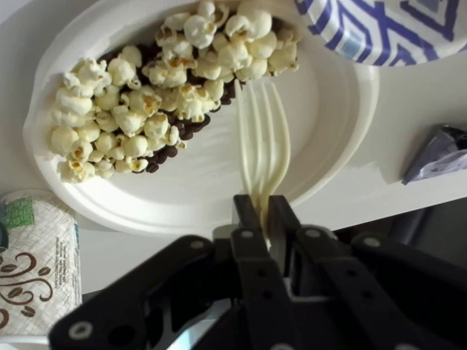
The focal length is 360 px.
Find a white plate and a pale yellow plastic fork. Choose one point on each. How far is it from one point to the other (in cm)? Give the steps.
White plate: at (204, 185), depth ≈ 29.5 cm
Pale yellow plastic fork: at (263, 146), depth ≈ 17.5 cm
Offset in the image plane ≈ 3.5 cm
Depth offset = 29.5 - 17.5 = 12.0 cm
Straight-line distance = √(offset in the image plane² + depth offset²) = √(3.5² + 12.0²) = 12.5 cm
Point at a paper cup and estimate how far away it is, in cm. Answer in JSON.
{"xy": [19, 272], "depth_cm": 21.9}
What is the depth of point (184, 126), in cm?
23.5
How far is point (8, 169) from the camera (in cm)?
25.0
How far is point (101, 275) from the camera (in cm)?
40.0
